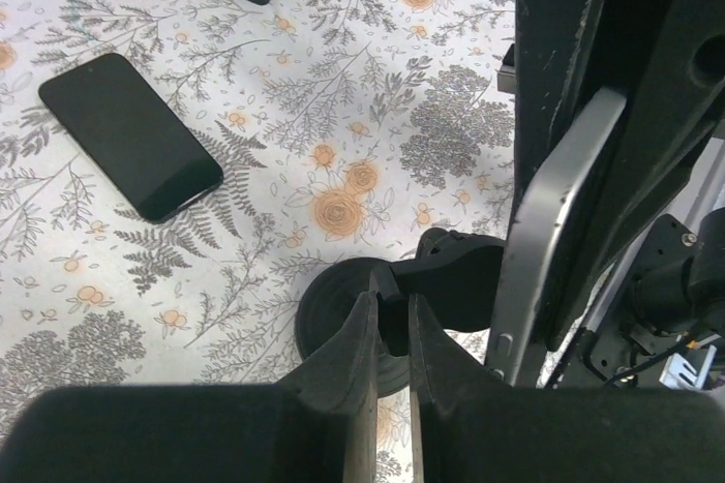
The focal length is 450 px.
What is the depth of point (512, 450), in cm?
3.1
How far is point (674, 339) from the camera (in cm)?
42.7
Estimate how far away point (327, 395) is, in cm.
6.9
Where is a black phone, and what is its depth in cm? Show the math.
Pixel: (122, 124)
Edge pixels: (73, 68), (191, 203)
Size in the image = √((191 - 73)² + (203 - 68)²) = 179 px
Physical size ≈ 14.9 cm
Depth = focal length × physical size / size in the image = 450 × 14.9 / 179 = 37.5 cm
